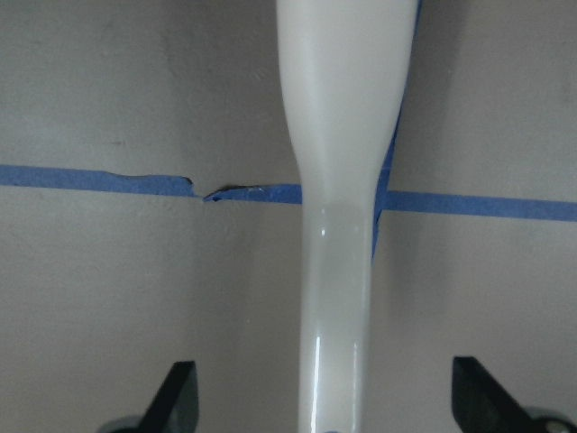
Query: The spot at pixel (396, 255) closer than the spot at pixel (219, 409)?
Result: yes
Query: Depth to the spot at pixel (312, 368), please. (in cm)
Result: I'd say 13.8 centimetres.
Query: what is distance of the spot at pixel (534, 358) to the camera
(in cm)
Result: Looks like 24.0 centimetres.
